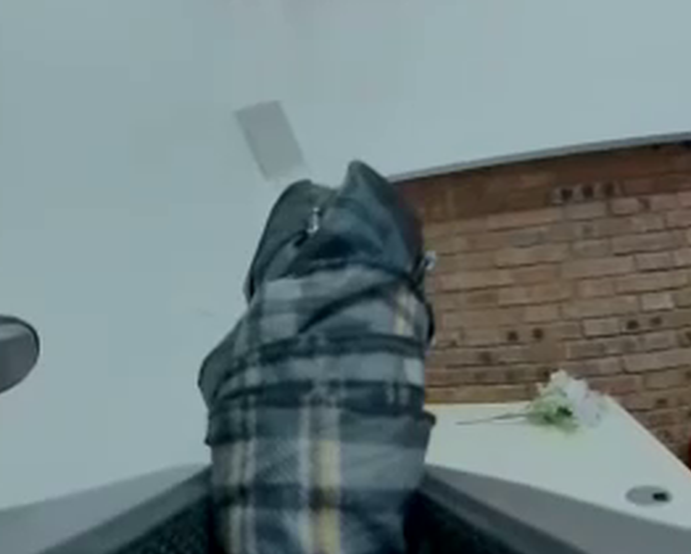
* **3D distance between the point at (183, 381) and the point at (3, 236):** 460 mm
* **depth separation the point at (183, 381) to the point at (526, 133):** 268 mm
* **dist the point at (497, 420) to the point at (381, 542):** 899 mm
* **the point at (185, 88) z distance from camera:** 887 mm
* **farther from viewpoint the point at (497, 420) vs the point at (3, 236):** the point at (497, 420)
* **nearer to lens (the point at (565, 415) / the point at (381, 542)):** the point at (381, 542)
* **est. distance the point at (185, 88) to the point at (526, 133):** 926 mm
